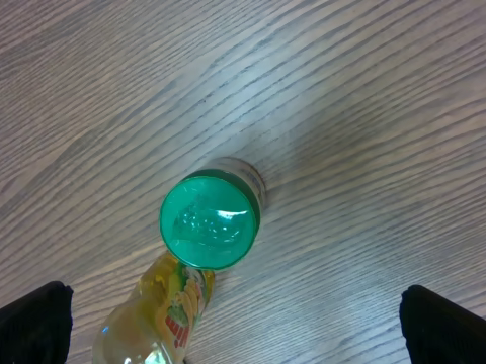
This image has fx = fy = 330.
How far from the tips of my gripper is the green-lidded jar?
117mm

